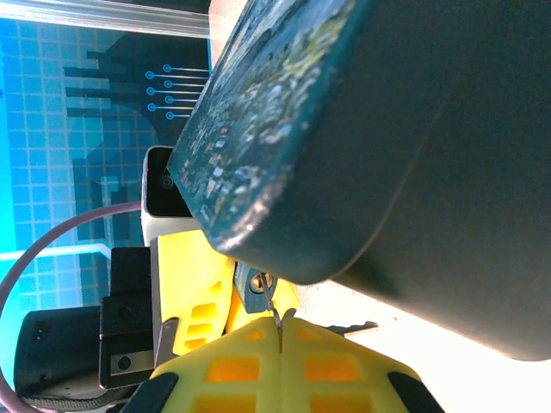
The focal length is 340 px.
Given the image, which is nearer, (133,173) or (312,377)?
(312,377)

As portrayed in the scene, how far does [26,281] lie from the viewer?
67.5cm

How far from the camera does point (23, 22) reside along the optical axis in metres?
0.684

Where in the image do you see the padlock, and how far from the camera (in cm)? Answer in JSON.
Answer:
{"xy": [252, 291], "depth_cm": 11.7}

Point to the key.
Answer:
(276, 318)

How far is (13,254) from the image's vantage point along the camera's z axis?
668 mm

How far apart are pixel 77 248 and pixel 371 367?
780mm

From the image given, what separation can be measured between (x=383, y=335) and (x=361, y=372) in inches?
6.54

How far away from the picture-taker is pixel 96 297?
0.719 m

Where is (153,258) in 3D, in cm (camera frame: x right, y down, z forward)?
(-5.2, 2.0, 14.2)

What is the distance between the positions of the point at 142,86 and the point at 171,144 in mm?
144

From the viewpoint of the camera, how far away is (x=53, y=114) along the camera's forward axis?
27.54 inches

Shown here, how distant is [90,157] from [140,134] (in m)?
0.116

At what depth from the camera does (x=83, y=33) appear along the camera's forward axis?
0.718 metres

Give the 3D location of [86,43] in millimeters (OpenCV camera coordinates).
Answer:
(-411, -360, 721)

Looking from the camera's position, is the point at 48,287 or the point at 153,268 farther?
the point at 48,287

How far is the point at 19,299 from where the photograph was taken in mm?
671

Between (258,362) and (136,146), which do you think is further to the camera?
(136,146)

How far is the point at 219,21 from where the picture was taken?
0.639 metres
